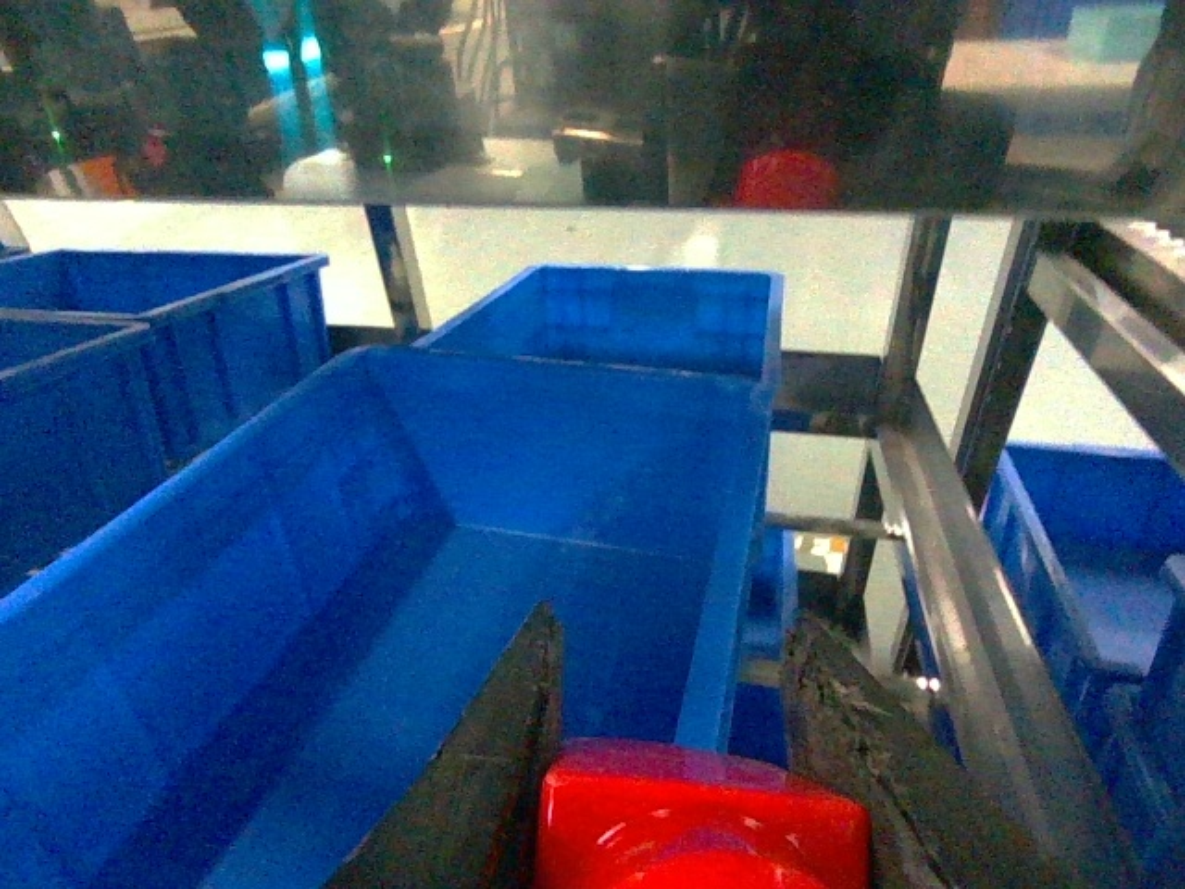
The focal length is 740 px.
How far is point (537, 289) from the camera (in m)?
0.968
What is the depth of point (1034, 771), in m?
0.457
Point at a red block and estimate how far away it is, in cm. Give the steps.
Location: (702, 815)
Edges: (539, 813), (867, 813)
Apparent span = 867 − 539 = 328 px
Physical span ≈ 3.3 cm
Depth = focal length × physical span / apparent span = 740 × 3.3 / 328 = 7.4 cm
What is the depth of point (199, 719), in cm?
45.1
